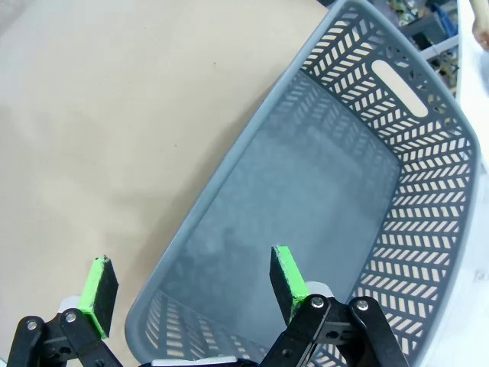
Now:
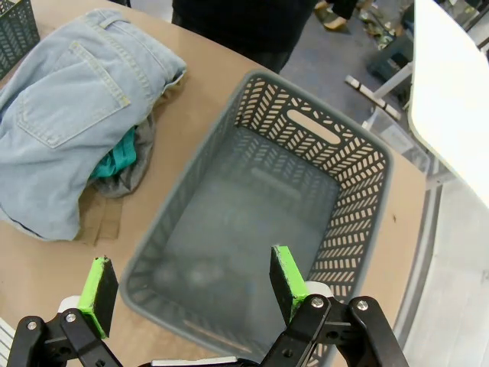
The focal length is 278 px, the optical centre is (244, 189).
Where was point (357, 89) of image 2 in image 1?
hidden
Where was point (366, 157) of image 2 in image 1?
[448, 141]
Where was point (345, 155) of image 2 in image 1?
[425, 133]
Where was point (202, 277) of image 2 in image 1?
[232, 274]
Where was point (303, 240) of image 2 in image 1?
[359, 230]
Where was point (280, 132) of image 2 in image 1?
[350, 86]
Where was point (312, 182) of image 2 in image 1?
[374, 157]
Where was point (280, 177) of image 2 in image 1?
[341, 145]
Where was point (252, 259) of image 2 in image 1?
[299, 252]
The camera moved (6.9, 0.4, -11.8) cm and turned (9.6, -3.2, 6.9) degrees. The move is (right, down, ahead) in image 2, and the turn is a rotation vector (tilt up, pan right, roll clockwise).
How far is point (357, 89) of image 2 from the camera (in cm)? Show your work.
In image 1: hidden, so can't triangulate
Depth ≈ 173.8 cm
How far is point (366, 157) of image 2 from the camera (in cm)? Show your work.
In image 1: (448, 141)
Lens distortion: too large to triangulate
Depth ≈ 36.7 cm
